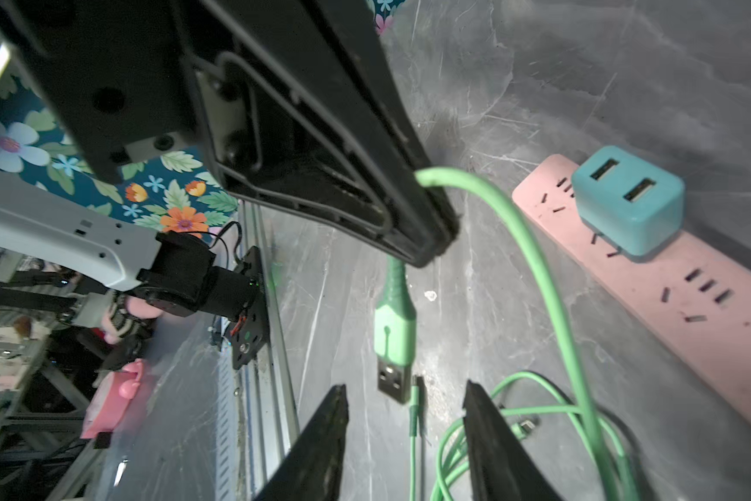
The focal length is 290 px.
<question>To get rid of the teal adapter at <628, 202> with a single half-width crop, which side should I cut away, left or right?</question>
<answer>Right</answer>
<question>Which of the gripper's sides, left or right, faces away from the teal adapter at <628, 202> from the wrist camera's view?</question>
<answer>Left</answer>
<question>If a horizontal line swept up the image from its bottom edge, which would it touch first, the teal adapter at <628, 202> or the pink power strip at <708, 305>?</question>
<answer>The pink power strip</answer>
